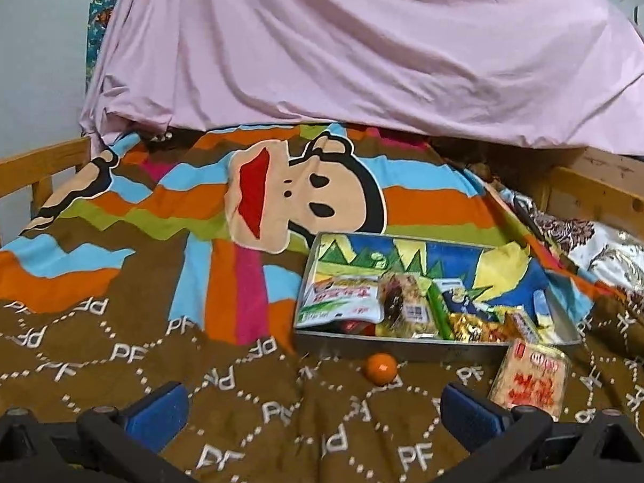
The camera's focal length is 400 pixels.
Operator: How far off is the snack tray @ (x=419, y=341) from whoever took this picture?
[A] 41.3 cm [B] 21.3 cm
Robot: A
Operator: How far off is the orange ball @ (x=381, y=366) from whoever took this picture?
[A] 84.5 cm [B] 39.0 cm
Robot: B
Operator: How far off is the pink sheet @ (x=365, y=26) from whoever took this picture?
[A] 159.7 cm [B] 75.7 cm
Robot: B
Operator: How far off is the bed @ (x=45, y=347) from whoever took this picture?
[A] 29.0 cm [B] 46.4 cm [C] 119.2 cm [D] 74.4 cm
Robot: A
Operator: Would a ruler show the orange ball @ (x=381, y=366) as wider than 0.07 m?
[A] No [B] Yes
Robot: A
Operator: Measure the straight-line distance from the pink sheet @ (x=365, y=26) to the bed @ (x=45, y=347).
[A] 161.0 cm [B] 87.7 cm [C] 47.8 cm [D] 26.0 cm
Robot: B
